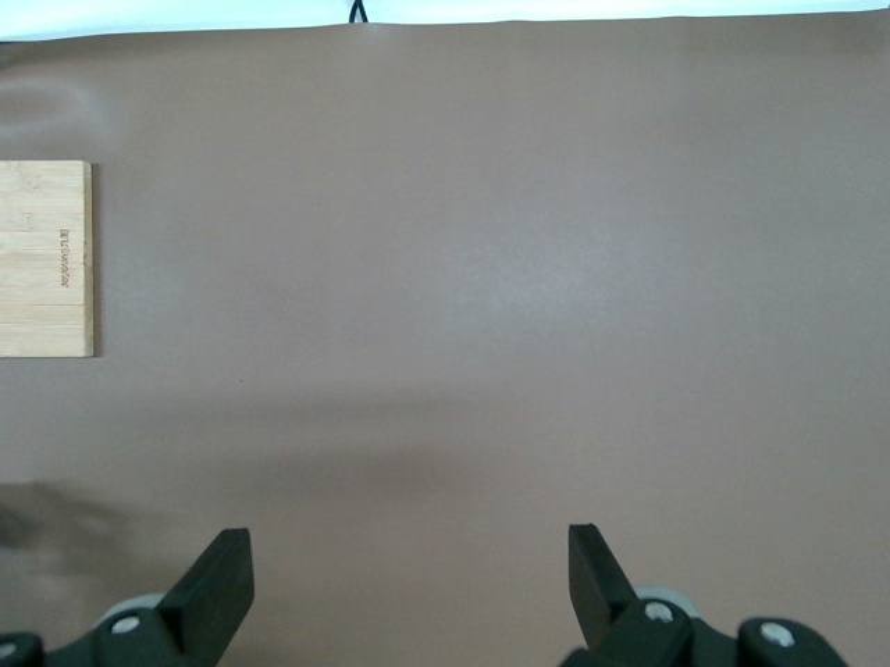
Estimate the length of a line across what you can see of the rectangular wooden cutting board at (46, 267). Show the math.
True size: about 23.3 cm
Edges: (46, 161), (46, 356)
Apparent size = 356 - 161 = 195 px
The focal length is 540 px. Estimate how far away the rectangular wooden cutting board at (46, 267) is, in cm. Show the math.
Depth = focal length * true size / apparent size = 540 * 23.3 / 195 = 64.5 cm
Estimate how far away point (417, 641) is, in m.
0.653
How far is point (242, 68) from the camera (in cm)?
64.8
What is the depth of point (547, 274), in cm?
64.0
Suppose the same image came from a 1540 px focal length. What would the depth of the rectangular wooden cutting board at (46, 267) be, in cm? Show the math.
Depth = focal length * true size / apparent size = 1540 * 23.3 / 195 = 184.0 cm
